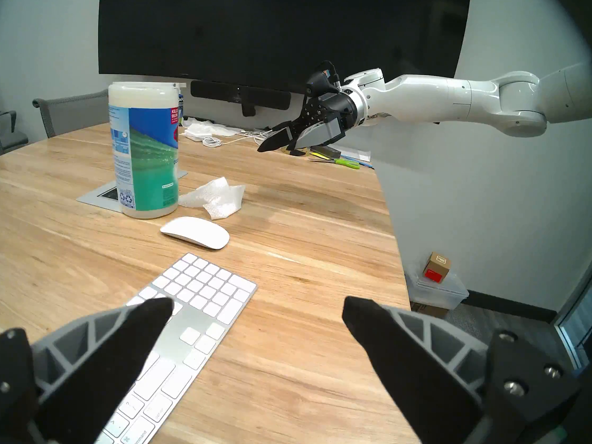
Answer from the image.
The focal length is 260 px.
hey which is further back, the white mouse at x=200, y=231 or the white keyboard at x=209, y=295 The white mouse.
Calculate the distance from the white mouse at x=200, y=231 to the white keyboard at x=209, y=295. 12.7 cm.
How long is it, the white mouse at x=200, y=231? 10.6 cm.
